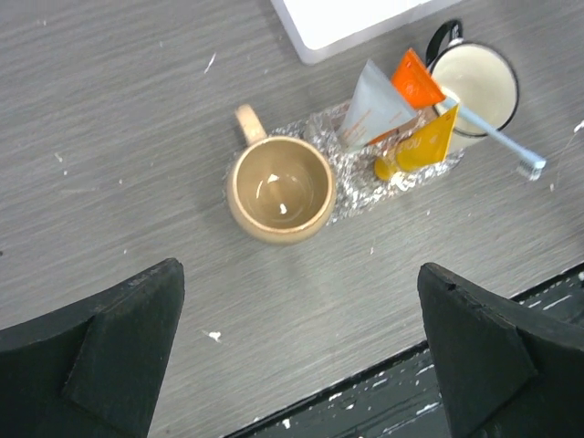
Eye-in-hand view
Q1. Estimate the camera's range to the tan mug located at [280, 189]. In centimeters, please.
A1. 42.1 cm from the camera.

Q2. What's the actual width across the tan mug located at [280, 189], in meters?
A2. Something like 0.094 m.

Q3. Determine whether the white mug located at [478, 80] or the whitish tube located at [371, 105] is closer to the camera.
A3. The nearer one is the whitish tube.

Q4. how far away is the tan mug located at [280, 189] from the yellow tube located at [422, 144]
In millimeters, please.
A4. Around 159 mm, point to point.

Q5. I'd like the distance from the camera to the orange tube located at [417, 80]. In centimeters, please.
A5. It's about 30.4 cm away.

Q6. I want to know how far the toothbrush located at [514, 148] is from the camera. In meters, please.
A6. It's 0.322 m away.

